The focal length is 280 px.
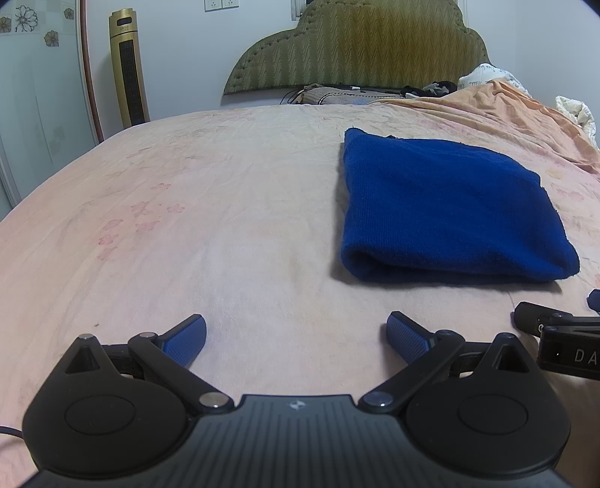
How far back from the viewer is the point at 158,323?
145mm

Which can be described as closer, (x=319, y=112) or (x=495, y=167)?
(x=495, y=167)

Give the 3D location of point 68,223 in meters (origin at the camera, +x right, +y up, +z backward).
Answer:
(-0.261, 0.030, -0.241)

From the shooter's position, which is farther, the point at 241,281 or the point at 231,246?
the point at 231,246

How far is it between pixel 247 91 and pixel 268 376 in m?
1.476

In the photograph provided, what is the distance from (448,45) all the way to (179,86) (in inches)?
64.40

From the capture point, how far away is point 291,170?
313mm

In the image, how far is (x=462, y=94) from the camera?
68.7 centimetres

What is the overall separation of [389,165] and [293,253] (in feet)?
0.389

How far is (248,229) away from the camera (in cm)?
22.0

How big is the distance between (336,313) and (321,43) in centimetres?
150.3

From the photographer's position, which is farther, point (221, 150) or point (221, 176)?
point (221, 150)

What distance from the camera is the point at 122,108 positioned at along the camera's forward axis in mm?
957

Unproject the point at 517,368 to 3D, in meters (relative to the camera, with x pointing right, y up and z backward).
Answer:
(0.075, -0.040, -0.068)

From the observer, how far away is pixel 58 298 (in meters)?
0.155

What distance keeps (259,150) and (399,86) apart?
1472mm

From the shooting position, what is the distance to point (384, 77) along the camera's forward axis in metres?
1.344

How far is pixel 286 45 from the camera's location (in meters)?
1.150

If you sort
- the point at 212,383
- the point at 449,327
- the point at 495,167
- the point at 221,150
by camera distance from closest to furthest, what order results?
the point at 212,383, the point at 449,327, the point at 495,167, the point at 221,150

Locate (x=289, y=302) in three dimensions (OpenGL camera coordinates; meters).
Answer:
(-0.005, -0.030, -0.160)

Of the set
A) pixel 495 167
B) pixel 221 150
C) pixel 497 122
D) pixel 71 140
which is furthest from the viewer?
pixel 71 140

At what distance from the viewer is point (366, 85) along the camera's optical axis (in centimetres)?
135.8

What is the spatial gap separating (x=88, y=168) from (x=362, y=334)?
20.46 inches
